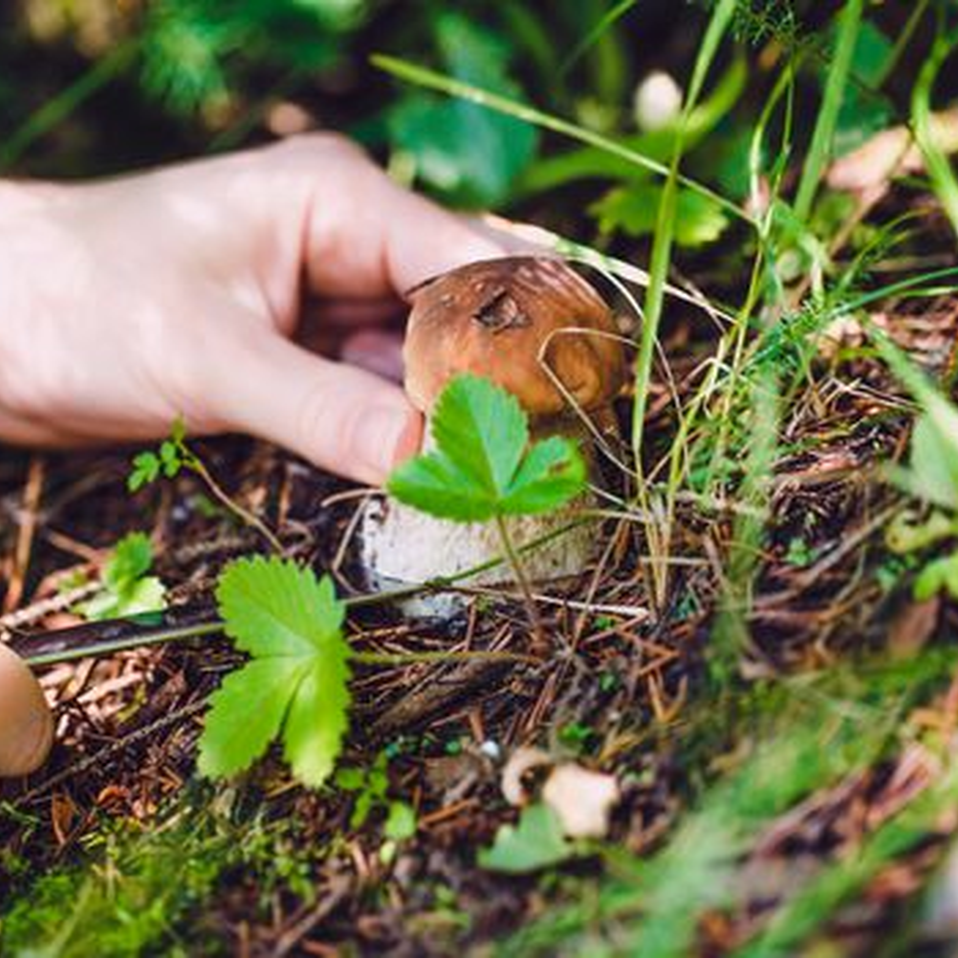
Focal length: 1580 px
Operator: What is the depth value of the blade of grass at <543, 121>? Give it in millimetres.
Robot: 378
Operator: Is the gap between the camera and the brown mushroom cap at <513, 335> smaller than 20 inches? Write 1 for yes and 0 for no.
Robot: 1
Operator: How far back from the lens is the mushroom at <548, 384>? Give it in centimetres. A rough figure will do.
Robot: 34
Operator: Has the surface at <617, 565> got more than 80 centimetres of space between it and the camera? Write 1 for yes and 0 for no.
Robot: 0
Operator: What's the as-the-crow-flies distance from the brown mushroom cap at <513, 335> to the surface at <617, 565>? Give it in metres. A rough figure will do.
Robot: 0.06
